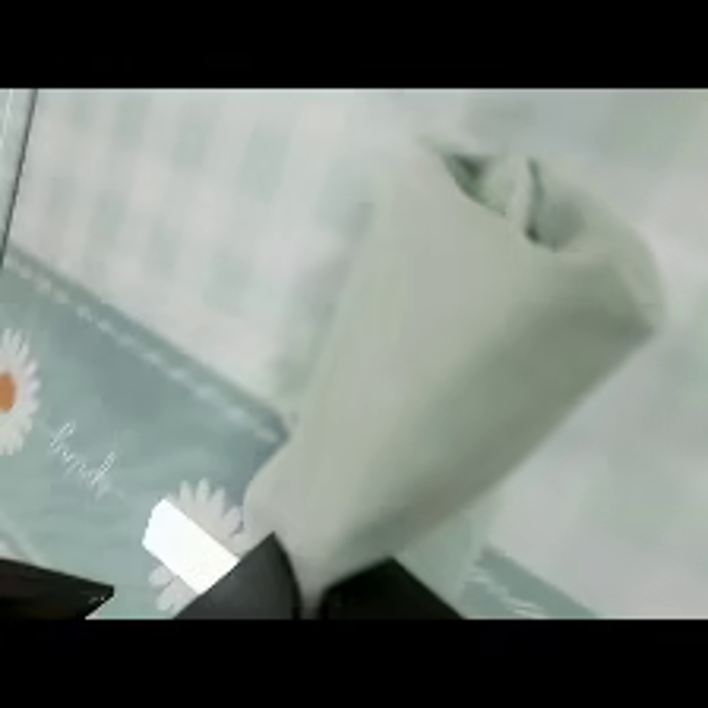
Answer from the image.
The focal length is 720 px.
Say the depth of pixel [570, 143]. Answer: Depth: 35.1 centimeters.
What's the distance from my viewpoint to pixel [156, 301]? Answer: It's about 57.4 centimeters away.
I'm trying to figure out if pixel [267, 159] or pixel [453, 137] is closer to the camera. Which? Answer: I'd say pixel [453, 137].
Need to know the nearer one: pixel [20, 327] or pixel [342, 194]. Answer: Pixel [342, 194] is closest.
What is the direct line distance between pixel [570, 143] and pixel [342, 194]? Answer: I'd say 14.2 centimeters.
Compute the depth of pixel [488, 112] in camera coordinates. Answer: The camera is 37.8 centimeters from pixel [488, 112].
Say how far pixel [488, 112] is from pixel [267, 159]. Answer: About 16.5 centimeters, straight-line.
